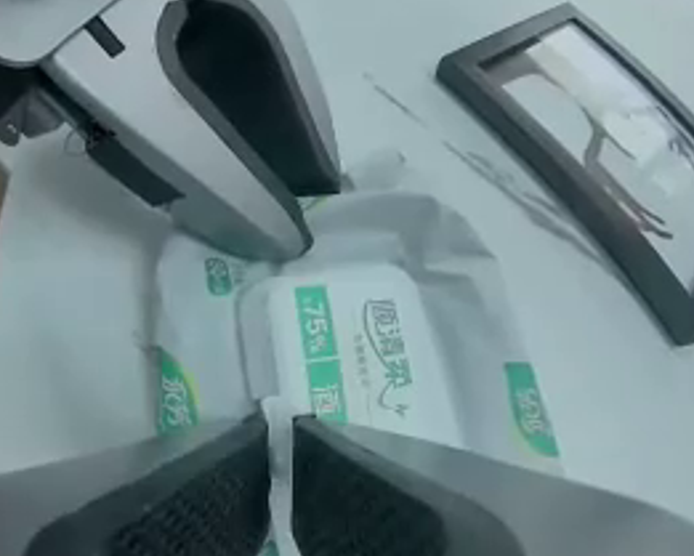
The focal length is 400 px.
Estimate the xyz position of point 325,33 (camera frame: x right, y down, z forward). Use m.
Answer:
(-0.010, -0.152, 0.221)

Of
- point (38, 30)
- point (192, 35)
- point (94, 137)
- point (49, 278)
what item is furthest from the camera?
point (49, 278)

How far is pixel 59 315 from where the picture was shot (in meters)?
0.150

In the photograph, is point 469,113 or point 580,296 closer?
point 580,296

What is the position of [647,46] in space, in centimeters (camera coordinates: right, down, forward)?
(26.2, -18.3, 27.0)

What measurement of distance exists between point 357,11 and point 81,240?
220 millimetres

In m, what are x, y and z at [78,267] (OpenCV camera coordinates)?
(-0.121, -0.002, 0.157)

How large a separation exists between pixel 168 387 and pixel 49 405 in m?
0.068

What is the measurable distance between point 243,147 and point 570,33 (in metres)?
0.268

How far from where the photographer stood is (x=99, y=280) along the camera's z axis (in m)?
0.158

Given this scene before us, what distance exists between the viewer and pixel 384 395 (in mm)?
141

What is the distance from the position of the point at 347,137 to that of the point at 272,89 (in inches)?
2.62

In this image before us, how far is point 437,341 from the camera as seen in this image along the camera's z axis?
0.464ft

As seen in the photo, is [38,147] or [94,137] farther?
[38,147]

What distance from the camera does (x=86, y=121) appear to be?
9.8 centimetres

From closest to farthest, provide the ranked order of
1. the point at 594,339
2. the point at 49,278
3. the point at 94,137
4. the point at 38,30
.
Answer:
the point at 38,30
the point at 94,137
the point at 49,278
the point at 594,339

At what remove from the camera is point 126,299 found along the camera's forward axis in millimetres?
157

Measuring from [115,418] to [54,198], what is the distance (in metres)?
0.112

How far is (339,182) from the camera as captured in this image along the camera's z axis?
15.7 cm

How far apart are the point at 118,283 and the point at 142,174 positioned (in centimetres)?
7.4

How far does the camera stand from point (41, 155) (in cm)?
16.9

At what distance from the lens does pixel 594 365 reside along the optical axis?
7.07 inches

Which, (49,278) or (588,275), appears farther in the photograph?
(588,275)
